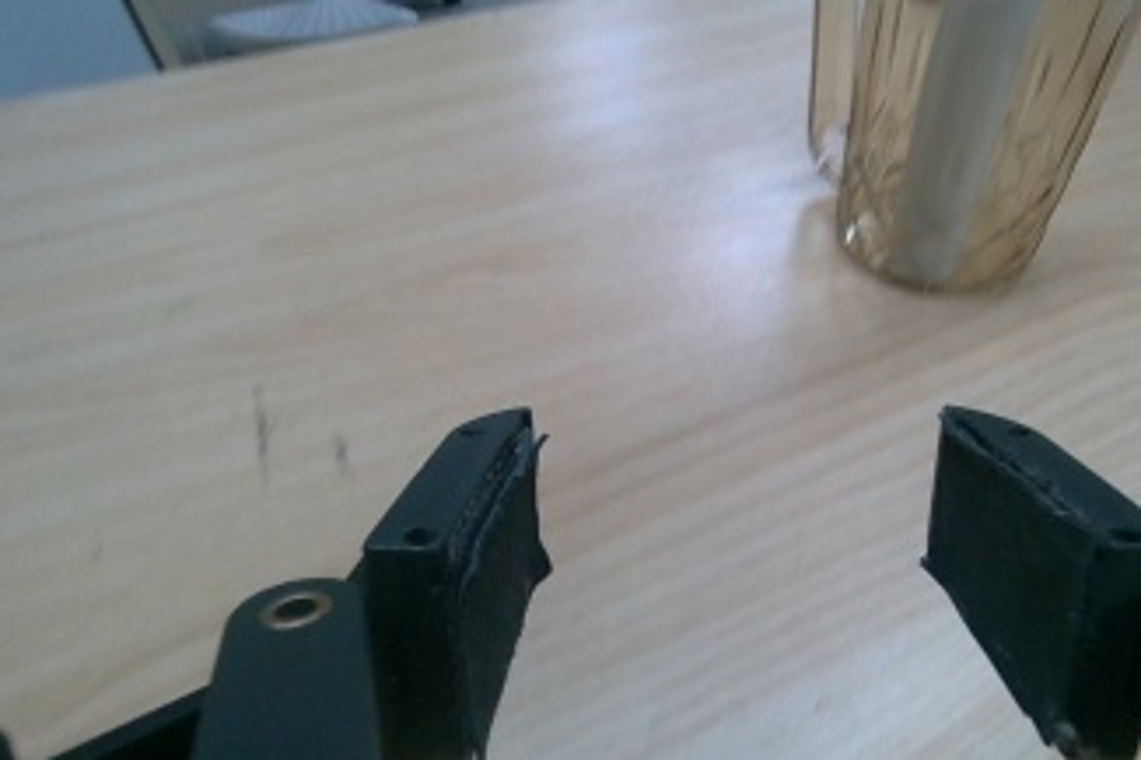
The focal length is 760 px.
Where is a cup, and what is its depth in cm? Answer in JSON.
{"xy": [960, 82], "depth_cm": 21.4}
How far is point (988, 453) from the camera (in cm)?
8.8
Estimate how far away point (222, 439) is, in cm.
22.0
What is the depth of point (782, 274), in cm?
27.0
